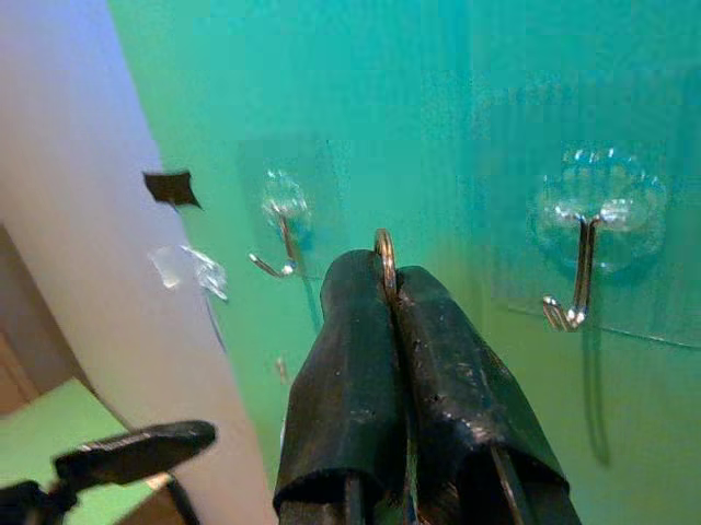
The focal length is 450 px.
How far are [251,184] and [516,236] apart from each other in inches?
4.34

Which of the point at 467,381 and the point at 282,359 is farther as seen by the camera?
the point at 282,359

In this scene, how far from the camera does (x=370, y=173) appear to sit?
0.139 m

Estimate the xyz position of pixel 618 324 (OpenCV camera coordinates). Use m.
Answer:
(0.066, 0.016, 0.109)

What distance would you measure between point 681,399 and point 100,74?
0.940 ft

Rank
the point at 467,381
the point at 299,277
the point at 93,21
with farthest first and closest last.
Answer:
the point at 93,21, the point at 299,277, the point at 467,381

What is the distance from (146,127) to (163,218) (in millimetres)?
55

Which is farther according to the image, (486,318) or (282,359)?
(282,359)

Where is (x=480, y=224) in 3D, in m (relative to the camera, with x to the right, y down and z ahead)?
(0.035, -0.009, 0.122)

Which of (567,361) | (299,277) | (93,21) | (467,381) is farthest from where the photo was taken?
(93,21)

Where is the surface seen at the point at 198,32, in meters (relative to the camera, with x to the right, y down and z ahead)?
(-0.057, -0.085, 0.165)

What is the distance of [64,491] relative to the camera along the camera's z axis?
19.3 cm

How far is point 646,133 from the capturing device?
8.9 centimetres

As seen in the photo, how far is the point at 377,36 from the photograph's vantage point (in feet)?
0.388

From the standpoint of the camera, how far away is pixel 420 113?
11.9 cm

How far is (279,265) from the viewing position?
19.2 cm

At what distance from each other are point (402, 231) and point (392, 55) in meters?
0.051

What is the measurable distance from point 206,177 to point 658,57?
0.572ft

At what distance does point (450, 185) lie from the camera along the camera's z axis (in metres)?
0.122

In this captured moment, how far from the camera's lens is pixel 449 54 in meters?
0.108

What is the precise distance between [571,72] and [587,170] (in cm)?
2.1

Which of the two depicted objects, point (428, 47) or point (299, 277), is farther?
point (299, 277)

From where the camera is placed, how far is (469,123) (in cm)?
11.2
